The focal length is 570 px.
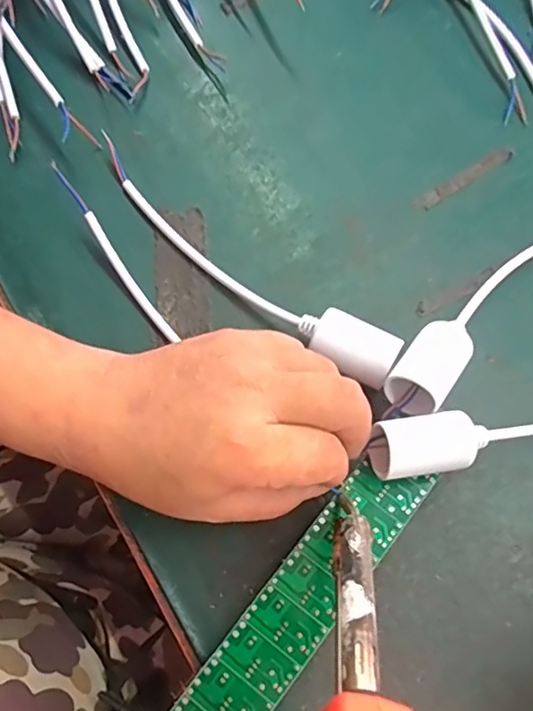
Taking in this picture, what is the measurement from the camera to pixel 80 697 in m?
0.270

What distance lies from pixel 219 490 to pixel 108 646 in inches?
6.88

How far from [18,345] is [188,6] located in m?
0.263

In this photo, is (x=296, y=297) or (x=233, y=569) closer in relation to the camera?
(x=233, y=569)

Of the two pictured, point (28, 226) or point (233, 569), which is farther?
point (28, 226)

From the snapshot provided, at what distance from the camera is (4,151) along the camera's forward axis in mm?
351

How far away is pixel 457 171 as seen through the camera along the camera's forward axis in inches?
14.36

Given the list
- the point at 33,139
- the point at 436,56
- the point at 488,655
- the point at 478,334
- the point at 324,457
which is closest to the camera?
the point at 324,457

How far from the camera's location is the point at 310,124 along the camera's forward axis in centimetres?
37.3

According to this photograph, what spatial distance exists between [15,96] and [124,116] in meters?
0.064

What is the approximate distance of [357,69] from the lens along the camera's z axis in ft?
1.286

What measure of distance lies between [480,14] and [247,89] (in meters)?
0.156

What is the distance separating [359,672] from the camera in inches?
7.19

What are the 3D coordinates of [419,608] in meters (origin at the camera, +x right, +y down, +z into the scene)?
(0.076, 0.126, 0.270)

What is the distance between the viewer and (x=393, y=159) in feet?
1.203

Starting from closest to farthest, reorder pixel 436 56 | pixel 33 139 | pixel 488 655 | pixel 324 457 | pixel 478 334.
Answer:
pixel 324 457 → pixel 488 655 → pixel 478 334 → pixel 33 139 → pixel 436 56

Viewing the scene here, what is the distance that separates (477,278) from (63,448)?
0.240 m

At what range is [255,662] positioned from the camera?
24.3cm

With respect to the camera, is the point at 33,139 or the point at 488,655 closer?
the point at 488,655

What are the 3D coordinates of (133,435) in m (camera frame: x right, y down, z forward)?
(-0.054, 0.034, 0.231)

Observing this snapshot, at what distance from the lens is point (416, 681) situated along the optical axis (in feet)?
0.841

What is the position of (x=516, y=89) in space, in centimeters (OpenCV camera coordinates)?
(15.4, -16.0, 38.5)

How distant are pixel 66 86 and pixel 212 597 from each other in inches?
12.26
